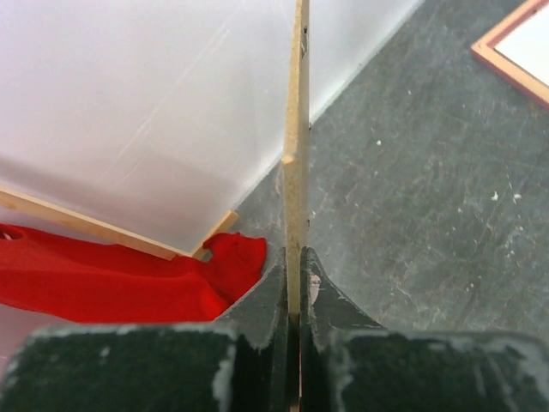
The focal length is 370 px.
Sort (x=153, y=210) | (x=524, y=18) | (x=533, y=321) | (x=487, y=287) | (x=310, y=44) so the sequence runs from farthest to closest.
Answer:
(x=153, y=210) → (x=310, y=44) → (x=524, y=18) → (x=487, y=287) → (x=533, y=321)

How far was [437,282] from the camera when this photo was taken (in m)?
0.461

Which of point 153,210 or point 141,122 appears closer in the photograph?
point 141,122

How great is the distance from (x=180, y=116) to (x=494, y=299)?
20.71 inches

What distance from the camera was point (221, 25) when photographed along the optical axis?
56.3cm

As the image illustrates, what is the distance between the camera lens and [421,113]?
0.566m

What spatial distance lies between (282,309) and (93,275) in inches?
11.50

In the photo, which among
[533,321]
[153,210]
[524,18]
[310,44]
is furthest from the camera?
[153,210]

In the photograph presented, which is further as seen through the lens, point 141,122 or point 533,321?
point 141,122

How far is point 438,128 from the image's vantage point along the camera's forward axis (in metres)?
0.538

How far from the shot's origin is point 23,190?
0.583 metres

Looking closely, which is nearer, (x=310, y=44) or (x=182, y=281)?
(x=182, y=281)

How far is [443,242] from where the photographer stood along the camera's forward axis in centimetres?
47.5

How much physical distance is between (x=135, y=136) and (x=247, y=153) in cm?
20.1

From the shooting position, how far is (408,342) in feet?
0.104

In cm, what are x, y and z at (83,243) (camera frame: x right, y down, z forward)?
(-30.7, 6.0, 61.9)

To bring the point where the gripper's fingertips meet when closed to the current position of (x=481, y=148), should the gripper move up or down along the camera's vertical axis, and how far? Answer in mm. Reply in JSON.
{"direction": "up", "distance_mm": 98}

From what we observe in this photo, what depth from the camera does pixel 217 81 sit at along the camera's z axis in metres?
0.611

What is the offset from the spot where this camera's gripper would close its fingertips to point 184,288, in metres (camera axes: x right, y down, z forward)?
(-0.101, 0.067, 0.243)

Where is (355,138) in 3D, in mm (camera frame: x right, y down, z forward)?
(140, -115, 629)

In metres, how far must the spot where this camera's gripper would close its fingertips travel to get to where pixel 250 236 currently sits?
0.556

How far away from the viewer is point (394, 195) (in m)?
0.545

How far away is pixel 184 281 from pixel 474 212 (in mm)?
368

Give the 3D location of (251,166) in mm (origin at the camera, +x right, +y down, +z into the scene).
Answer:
(-43, -78, 736)

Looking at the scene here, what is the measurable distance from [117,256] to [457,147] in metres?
0.565

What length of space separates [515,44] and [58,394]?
65.1 centimetres

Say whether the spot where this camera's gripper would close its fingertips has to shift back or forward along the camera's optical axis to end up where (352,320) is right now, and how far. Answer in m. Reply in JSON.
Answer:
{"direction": "back", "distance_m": 0.074}
